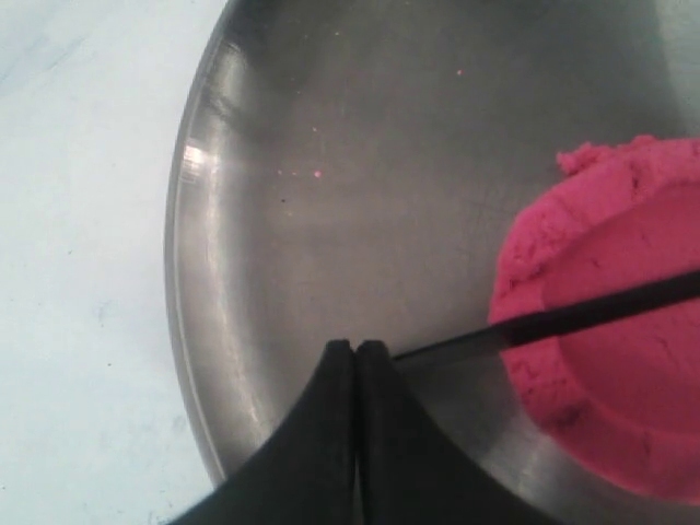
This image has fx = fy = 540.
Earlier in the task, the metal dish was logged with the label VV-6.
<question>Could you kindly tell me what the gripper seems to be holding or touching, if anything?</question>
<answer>The gripper's dark tips appear to be at the end of a long, thin black object.</answer>
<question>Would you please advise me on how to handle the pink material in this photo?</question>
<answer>Handle it gently, since it looks soft and crumbly and could break apart or lose its shape.</answer>
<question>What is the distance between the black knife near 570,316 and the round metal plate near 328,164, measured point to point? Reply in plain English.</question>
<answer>Somewhere around 8.0 centimetres.</answer>
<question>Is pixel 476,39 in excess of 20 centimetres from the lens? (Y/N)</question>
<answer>N</answer>
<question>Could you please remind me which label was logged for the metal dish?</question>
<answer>The metal dish was logged with the label VV-6.</answer>
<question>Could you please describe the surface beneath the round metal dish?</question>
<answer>The dish rests on a pale, whitish surface with faint marks on it.</answer>
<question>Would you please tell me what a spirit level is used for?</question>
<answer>A spirit level is used to check whether a surface is perfectly horizontal or vertical.</answer>
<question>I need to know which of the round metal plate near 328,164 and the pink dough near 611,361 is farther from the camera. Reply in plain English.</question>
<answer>The farther one is the round metal plate.</answer>
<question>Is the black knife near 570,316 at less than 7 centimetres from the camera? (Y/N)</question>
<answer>N</answer>
